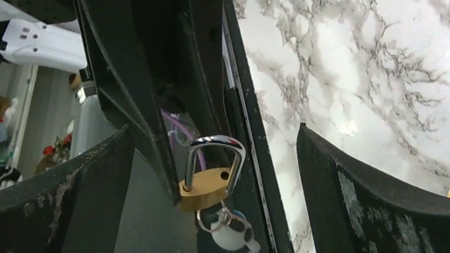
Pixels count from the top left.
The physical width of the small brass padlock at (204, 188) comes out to 1.1 in.
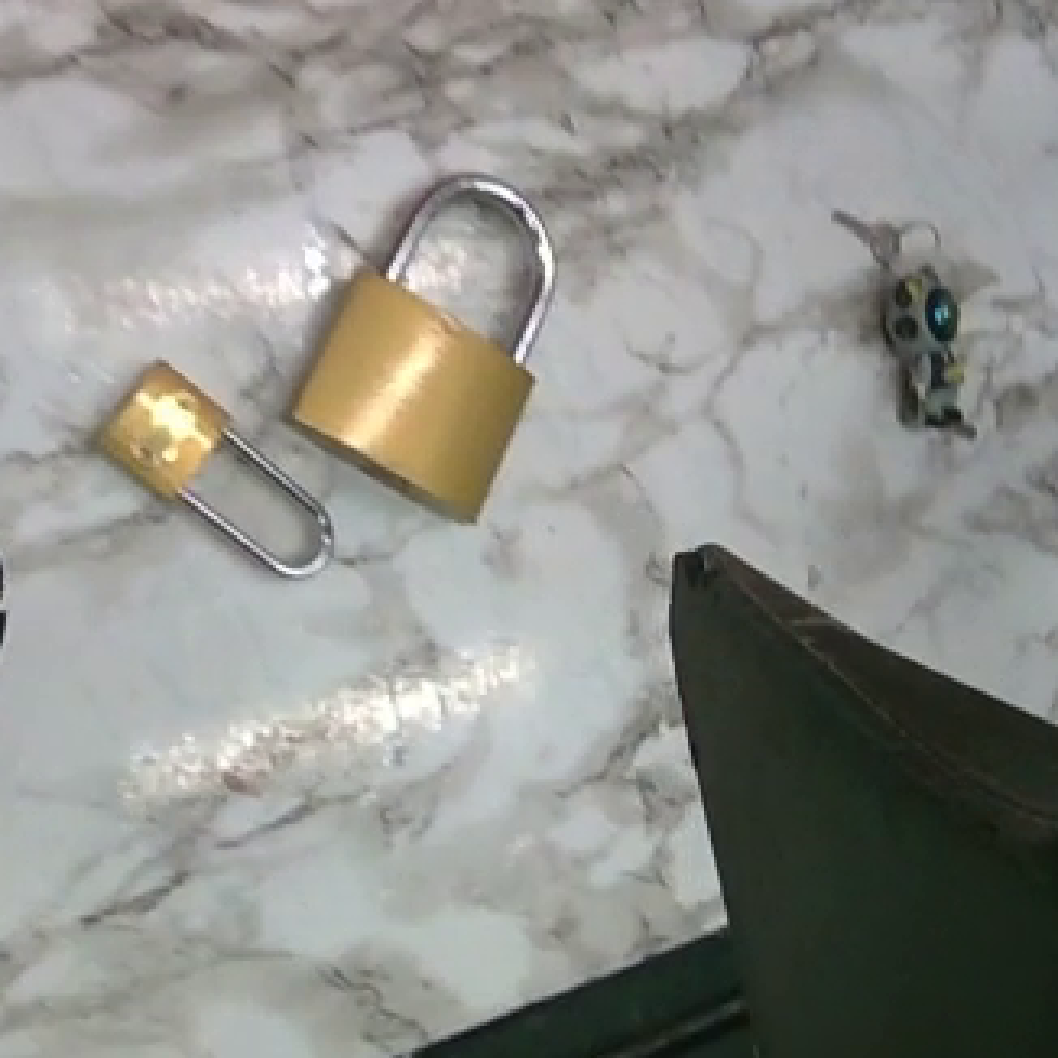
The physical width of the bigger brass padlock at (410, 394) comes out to 2.5 in.
